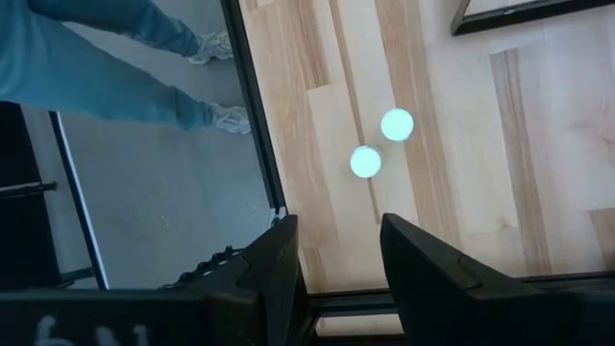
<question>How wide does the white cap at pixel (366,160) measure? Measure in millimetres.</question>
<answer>Looks like 26 mm.</answer>
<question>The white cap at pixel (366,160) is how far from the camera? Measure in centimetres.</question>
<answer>Roughly 26.9 cm from the viewpoint.</answer>
